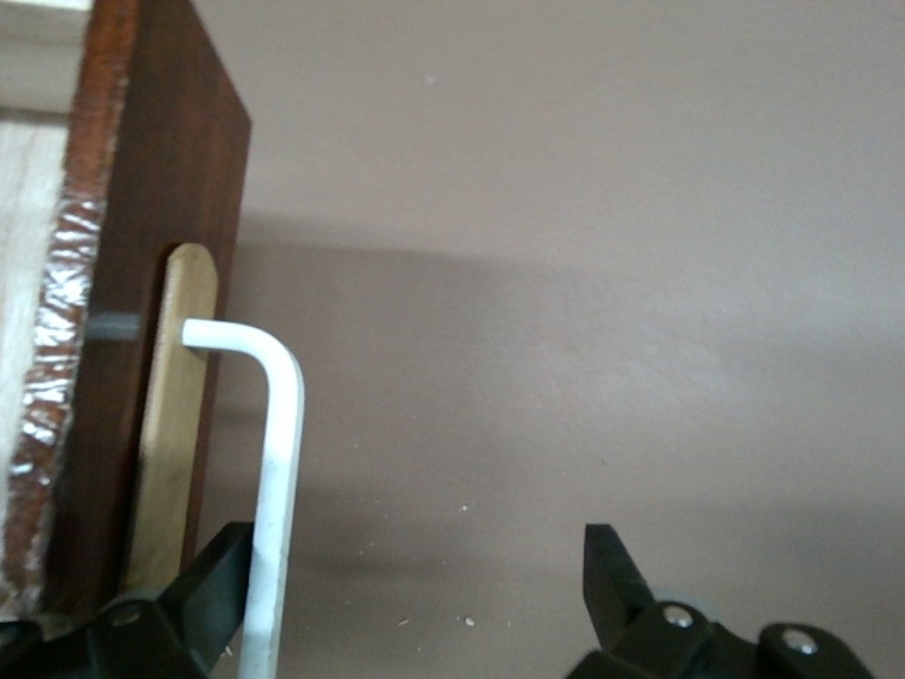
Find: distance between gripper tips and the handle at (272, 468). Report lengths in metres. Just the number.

0.055

